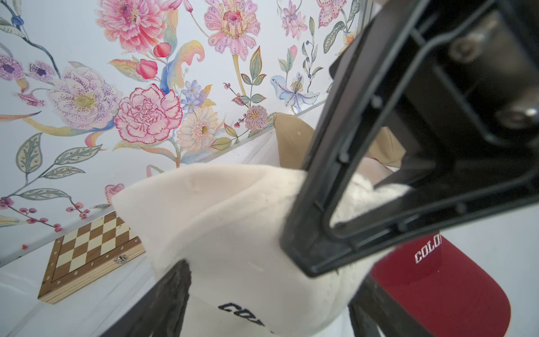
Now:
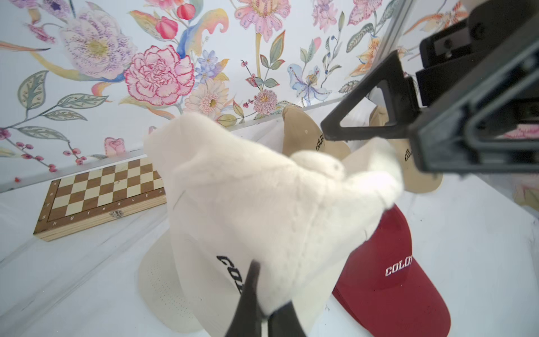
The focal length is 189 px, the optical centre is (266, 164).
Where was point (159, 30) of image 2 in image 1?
[140, 72]
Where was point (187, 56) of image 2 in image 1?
[171, 90]
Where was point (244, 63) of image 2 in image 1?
[227, 85]
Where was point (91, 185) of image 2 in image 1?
[93, 235]
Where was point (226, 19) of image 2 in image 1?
[201, 48]
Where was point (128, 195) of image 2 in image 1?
[130, 237]
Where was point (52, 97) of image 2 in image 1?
[49, 156]
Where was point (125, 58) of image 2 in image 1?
[112, 105]
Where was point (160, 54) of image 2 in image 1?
[144, 94]
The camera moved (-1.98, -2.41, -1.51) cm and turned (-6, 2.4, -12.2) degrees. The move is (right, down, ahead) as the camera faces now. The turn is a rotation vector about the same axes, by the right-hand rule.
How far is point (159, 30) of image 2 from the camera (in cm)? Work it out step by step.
Match in image 1: (140, 72)
Lens distortion: small, but non-square pixels can throw off triangulation
Estimated depth ~ 39.4 cm
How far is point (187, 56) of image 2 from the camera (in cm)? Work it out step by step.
Match in image 1: (171, 90)
Lens distortion: small, but non-square pixels can throw off triangulation
Estimated depth ~ 44.6 cm
